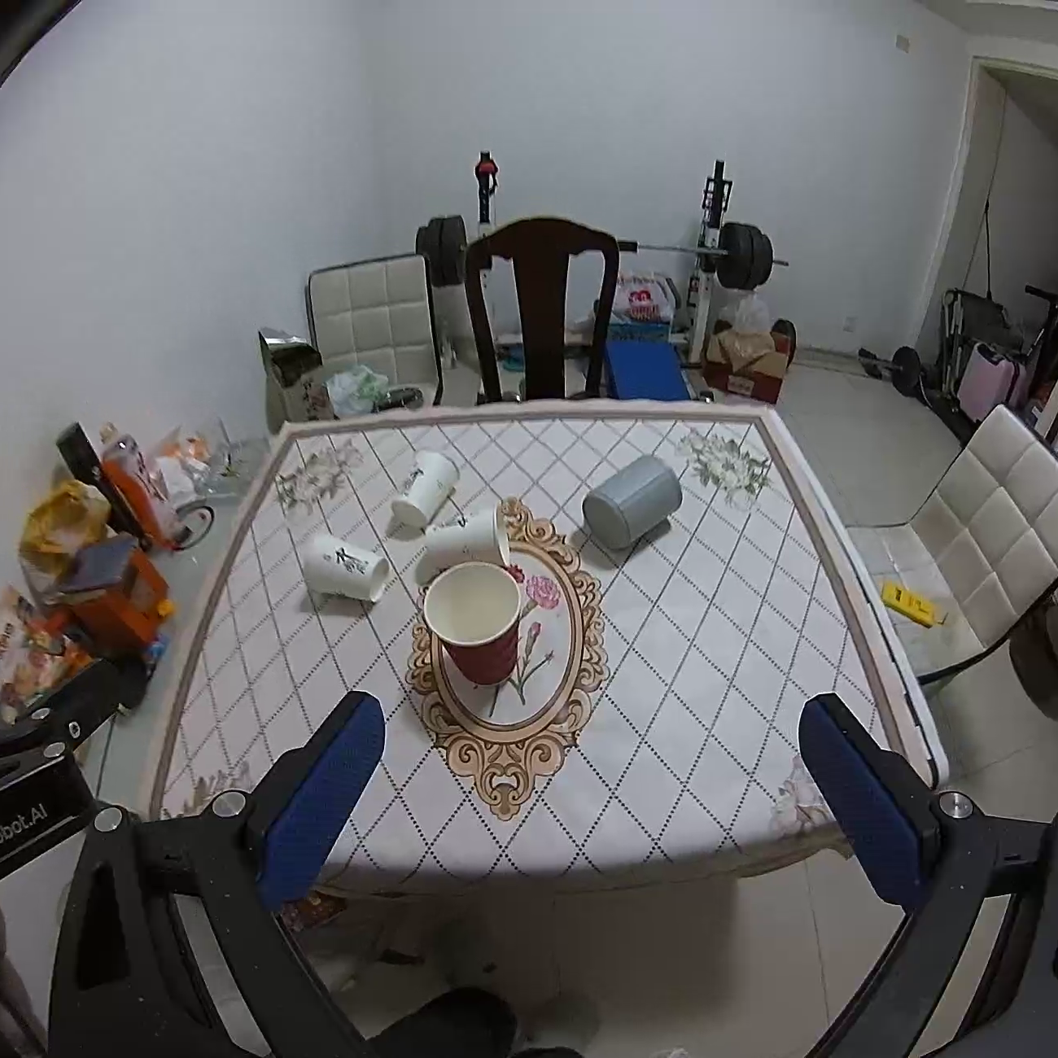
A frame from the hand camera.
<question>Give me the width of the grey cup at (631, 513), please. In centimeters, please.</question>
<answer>7.7 cm</answer>
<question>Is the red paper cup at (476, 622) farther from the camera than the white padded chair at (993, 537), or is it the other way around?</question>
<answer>The white padded chair</answer>
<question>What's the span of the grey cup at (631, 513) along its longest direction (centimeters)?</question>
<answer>12.5 cm</answer>
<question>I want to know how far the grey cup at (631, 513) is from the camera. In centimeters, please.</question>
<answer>57.3 cm</answer>
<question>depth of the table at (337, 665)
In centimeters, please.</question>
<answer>49.5 cm</answer>
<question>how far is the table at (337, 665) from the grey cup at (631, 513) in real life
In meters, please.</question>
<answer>0.376 m</answer>
